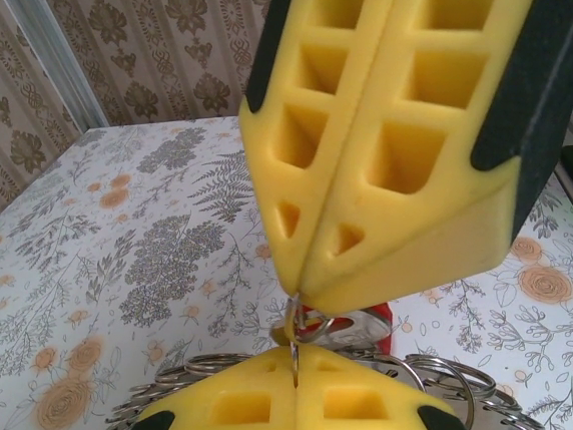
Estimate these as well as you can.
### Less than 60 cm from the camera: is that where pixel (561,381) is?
yes

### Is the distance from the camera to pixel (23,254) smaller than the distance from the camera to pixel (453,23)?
no

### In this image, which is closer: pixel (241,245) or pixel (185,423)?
pixel (185,423)

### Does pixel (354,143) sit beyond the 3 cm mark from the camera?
yes

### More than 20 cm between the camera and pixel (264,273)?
yes

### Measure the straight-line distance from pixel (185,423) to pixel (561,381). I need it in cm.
about 29.2 cm

